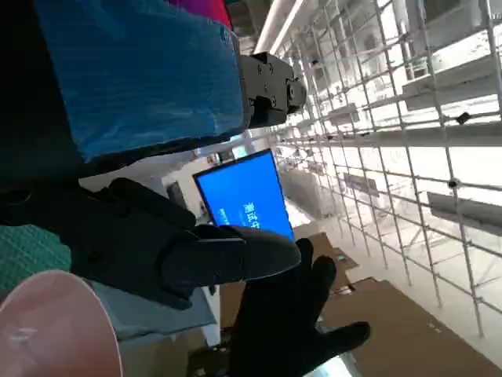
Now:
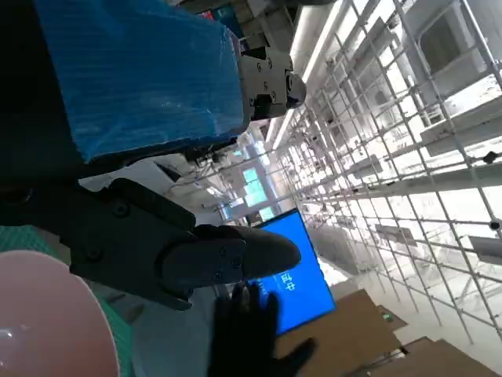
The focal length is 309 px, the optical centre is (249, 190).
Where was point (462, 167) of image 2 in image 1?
[435, 125]
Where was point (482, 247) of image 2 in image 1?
[437, 203]
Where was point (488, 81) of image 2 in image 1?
[479, 37]
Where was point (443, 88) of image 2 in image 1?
[434, 39]
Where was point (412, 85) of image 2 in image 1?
[403, 32]
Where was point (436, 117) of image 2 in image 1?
[420, 71]
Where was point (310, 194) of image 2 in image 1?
[285, 137]
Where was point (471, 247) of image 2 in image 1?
[427, 201]
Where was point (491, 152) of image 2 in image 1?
[465, 113]
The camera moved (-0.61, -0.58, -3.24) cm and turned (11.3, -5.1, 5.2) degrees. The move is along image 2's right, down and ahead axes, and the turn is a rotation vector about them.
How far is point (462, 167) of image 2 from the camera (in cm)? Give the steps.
In image 1: (435, 125)
Lens distortion: small
Corrected for the turn = (435, 125) rotated by (-11.3, 5.1, -5.2) degrees = (464, 167)
Parallax in x = 464 - 462 = 2 px, too small to triangulate
Depth by eye: about 307.2 cm
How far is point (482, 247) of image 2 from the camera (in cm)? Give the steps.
In image 1: (437, 203)
Lens distortion: small
Corrected for the turn = (437, 203) rotated by (-11.3, 5.1, -5.2) degrees = (485, 248)
Parallax in x = 485 - 482 = 3 px, too small to triangulate
Depth by eye: about 322.1 cm
